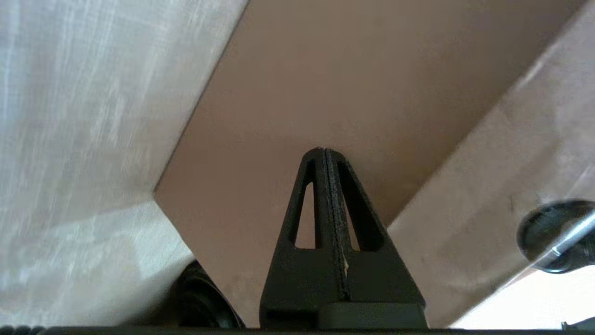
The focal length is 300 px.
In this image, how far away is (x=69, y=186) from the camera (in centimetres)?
14.8

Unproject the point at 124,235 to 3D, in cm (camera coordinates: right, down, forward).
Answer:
(-12.7, 4.7, 22.2)

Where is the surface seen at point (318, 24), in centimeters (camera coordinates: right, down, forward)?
(0.9, -6.0, 12.4)

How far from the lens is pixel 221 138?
0.518 ft

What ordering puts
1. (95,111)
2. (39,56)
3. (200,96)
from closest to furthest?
(39,56) → (95,111) → (200,96)

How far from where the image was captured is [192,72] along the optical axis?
0.15m

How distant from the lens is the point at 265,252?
147mm

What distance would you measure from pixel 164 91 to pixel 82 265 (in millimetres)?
151

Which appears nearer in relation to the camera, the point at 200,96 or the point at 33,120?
the point at 33,120

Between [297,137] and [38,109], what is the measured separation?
0.10m

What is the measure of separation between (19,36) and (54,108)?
3.0 cm

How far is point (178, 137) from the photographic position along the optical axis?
178 millimetres

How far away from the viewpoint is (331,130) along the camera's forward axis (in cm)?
12.6

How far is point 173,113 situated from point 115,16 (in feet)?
0.20

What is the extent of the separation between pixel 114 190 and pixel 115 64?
0.09m

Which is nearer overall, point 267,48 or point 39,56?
point 39,56

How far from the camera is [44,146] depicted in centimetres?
12.1

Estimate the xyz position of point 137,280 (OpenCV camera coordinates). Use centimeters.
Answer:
(-16.1, 11.0, 30.4)

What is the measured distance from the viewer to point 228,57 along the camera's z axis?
151 millimetres

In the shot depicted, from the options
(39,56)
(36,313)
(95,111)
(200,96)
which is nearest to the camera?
(39,56)

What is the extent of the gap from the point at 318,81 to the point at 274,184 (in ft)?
0.17

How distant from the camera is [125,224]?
21.1cm

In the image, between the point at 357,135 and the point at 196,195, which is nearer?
the point at 357,135
